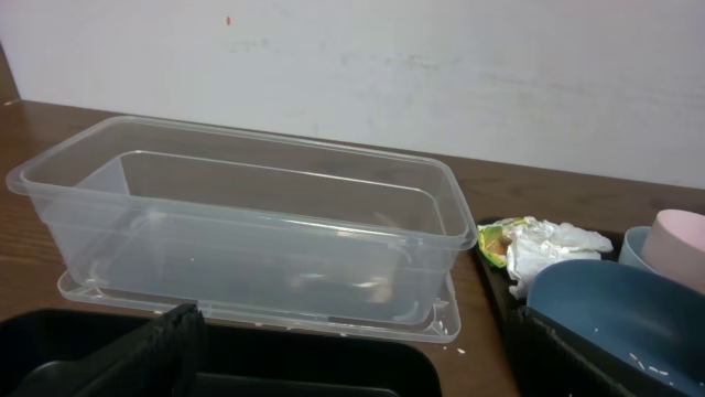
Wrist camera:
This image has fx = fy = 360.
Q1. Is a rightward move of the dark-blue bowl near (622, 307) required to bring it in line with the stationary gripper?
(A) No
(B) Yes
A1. A

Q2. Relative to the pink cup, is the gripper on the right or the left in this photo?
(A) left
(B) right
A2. A

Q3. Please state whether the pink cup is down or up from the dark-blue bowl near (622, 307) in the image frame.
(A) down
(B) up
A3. B

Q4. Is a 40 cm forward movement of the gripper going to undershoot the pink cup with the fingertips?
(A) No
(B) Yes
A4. A

